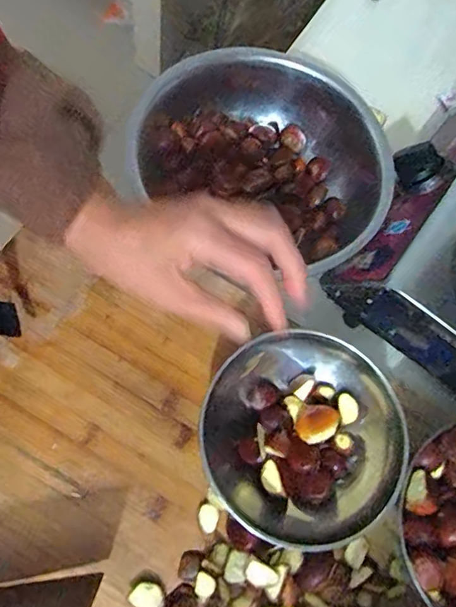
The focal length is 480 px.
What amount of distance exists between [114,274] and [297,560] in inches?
9.72

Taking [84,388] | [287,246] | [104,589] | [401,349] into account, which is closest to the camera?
[287,246]

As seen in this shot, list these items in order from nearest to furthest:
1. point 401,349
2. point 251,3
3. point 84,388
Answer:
point 84,388, point 401,349, point 251,3

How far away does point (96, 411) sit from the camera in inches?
15.62

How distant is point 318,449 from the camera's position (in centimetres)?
38.3

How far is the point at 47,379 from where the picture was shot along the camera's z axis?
1.310 ft

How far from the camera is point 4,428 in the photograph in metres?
0.38

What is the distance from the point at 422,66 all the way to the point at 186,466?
0.87m

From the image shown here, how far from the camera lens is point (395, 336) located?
0.43m

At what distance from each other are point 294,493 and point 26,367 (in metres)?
0.24

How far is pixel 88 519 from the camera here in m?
0.37

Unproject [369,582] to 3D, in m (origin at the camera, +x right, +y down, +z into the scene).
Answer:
(0.109, 0.216, 0.372)

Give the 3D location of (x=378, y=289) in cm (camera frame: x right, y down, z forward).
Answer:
(12.1, -1.1, 39.1)

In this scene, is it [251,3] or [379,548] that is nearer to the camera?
[379,548]

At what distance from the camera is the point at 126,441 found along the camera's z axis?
391 mm

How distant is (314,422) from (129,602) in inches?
7.40

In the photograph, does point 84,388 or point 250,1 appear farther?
point 250,1

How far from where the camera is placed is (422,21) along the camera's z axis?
87.3cm

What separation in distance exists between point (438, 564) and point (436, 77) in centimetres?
85.3

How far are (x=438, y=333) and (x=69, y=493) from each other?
31.5cm

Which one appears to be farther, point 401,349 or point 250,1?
point 250,1

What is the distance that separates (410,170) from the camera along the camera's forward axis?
1.472ft

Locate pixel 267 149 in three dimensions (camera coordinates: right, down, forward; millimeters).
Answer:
(41, -160, 503)
